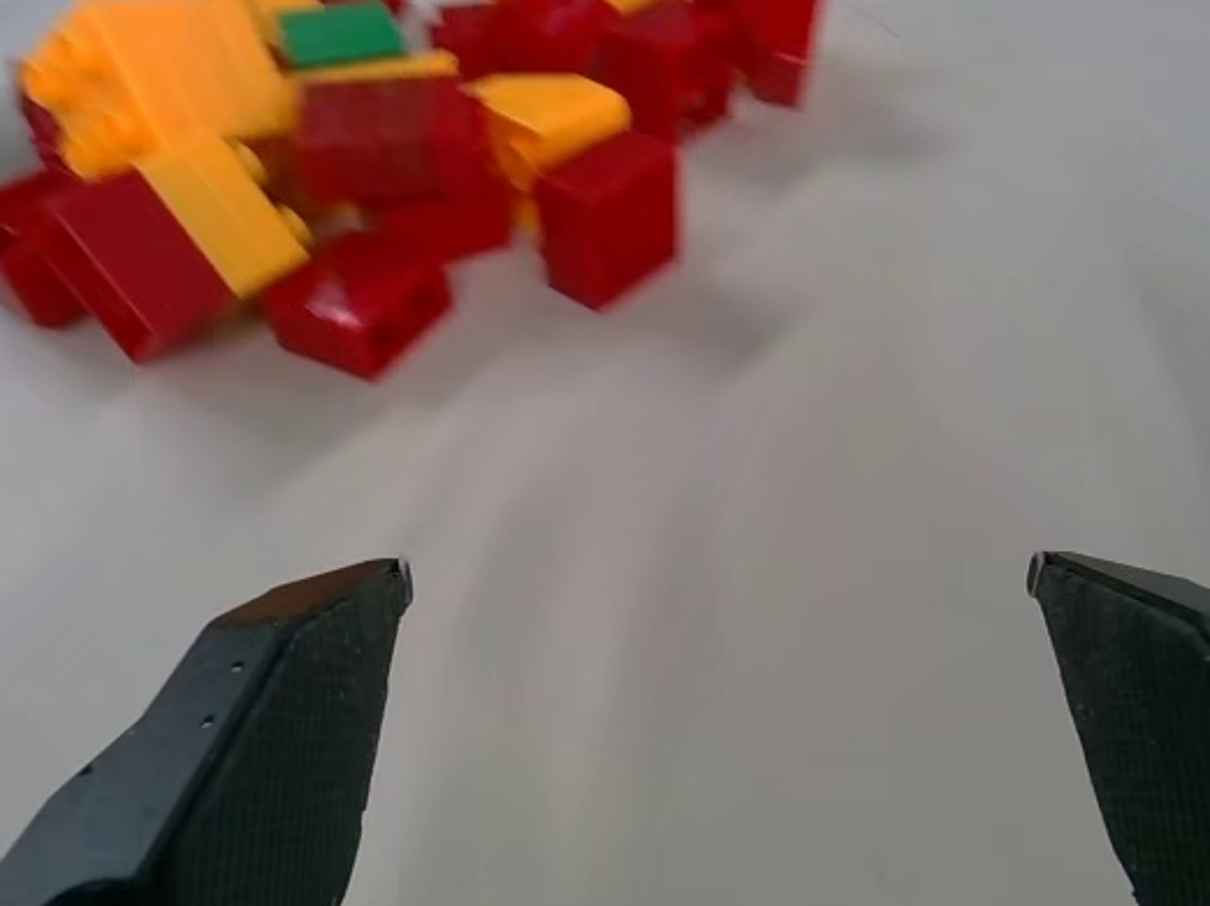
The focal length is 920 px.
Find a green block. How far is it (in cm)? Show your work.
Position in the image: (327, 35)
Opposite edges: (281, 40), (398, 26)
Apparent size = √((398 − 281)² + (40 − 26)²) = 118 px
Real size ≈ 3.0 cm
Depth = focal length × real size / apparent size = 920 × 3.0 / 118 = 23.4 cm
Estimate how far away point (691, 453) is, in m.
0.191
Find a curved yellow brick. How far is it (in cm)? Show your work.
Position in the image: (548, 119)
Opposite edges: (493, 139), (610, 90)
Apparent size = √((610 − 493)² + (139 − 90)²) = 127 px
Real size ≈ 3.2 cm
Depth = focal length × real size / apparent size = 920 × 3.2 / 127 = 23.2 cm
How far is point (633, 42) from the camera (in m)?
0.245
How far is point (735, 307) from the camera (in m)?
0.223
